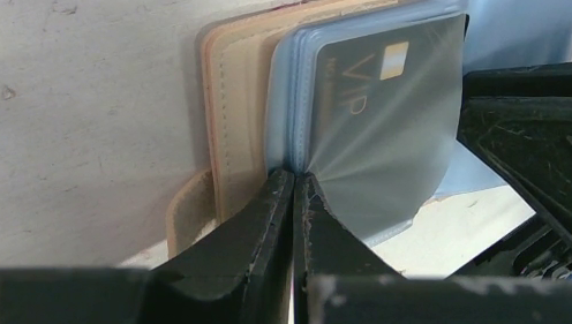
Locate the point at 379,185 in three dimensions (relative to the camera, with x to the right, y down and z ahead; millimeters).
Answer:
(32, 8, 170)

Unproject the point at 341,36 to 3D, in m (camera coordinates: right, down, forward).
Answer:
(0.015, -0.033, 0.128)

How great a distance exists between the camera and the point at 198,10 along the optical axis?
0.110m

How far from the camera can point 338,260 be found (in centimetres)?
8.3

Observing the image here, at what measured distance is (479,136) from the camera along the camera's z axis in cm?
16.4

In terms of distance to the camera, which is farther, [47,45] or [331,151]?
[331,151]

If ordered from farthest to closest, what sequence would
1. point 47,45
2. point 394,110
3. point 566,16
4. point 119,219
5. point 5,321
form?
point 566,16
point 394,110
point 119,219
point 47,45
point 5,321

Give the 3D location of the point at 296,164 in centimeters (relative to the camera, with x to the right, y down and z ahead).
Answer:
(0.3, 0.0, 14.6)

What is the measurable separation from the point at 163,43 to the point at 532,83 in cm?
12.4

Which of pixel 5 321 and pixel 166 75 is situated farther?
pixel 166 75

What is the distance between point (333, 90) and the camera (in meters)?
0.136

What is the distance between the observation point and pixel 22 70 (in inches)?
3.83

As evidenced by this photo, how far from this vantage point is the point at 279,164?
0.145 m

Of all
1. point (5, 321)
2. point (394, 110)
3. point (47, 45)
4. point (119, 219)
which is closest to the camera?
point (5, 321)

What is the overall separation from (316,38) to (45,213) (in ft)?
0.251

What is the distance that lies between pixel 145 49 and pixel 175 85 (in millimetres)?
12

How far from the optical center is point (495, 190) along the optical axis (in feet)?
0.851

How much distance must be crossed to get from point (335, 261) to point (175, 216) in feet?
0.227

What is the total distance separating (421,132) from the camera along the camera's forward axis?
16.4 cm

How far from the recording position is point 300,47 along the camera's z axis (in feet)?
0.408

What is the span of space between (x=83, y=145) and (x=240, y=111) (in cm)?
3.8

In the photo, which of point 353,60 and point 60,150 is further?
point 353,60

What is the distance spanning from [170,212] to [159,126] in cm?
2.8
